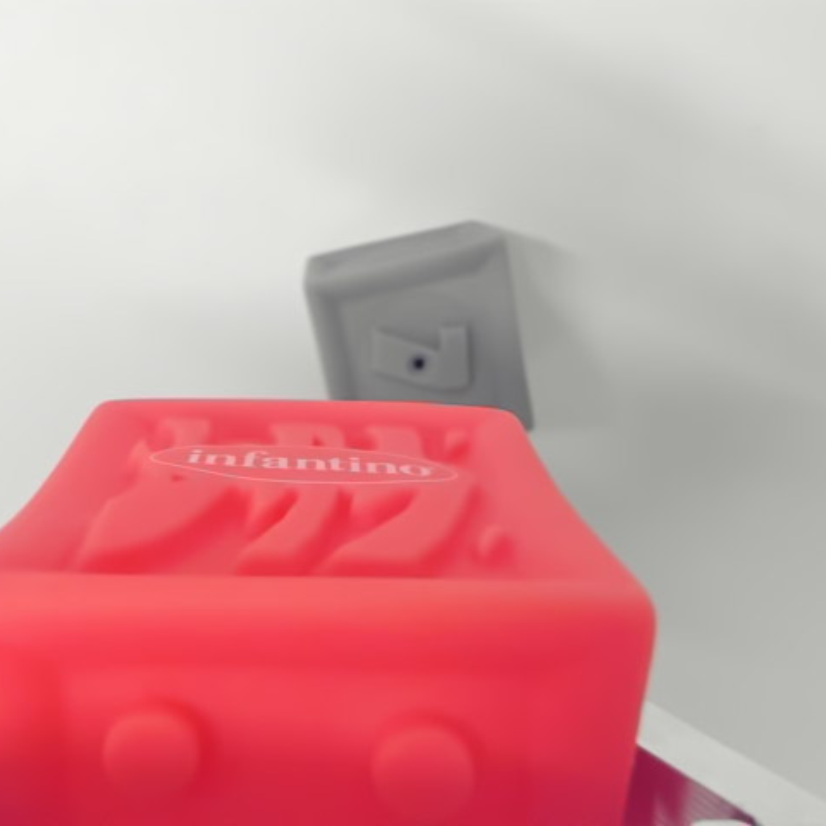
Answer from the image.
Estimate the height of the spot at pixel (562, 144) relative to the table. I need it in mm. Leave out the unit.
0
